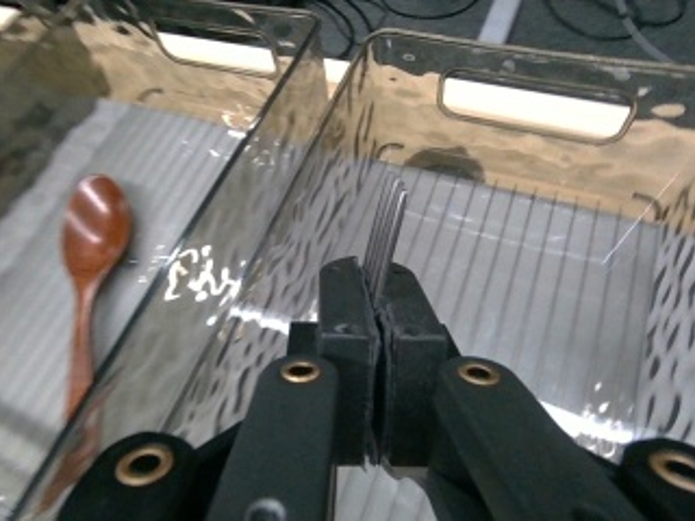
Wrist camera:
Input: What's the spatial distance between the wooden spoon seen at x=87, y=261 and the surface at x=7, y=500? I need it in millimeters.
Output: 119 mm
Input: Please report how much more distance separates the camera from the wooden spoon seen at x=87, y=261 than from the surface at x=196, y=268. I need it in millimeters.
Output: 63 mm
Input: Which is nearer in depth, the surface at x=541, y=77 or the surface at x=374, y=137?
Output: The surface at x=541, y=77
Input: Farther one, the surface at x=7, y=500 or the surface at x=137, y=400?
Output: The surface at x=7, y=500
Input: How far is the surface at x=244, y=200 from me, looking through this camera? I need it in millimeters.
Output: 203 mm
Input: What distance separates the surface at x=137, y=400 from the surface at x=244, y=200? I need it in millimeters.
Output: 91 mm
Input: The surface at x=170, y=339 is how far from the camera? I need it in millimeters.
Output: 182 mm
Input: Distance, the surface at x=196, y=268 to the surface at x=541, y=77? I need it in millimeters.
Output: 173 mm
